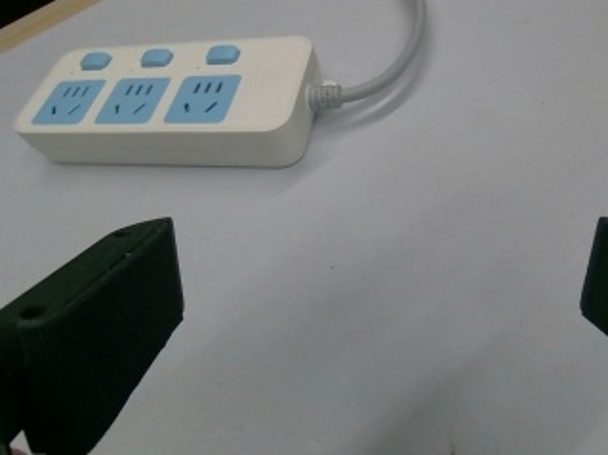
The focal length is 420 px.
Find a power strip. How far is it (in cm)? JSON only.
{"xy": [170, 103], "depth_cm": 21.3}
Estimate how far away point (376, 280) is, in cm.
17.6
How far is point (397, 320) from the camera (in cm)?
16.6
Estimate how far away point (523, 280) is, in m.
0.17
